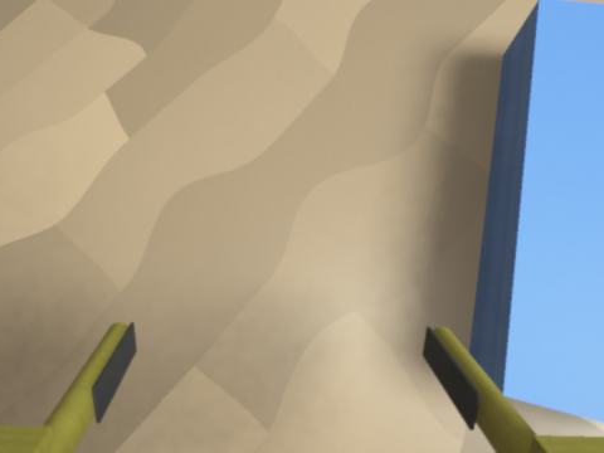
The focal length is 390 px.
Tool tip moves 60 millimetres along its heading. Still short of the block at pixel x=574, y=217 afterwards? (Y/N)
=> N
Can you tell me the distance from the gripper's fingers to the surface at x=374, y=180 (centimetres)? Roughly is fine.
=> Estimated at 9 centimetres.
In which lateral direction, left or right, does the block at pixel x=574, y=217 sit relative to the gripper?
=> right
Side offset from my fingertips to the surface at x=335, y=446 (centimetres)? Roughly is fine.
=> About 2 centimetres right.
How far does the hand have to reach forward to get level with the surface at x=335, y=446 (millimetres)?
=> I'd say 15 millimetres.
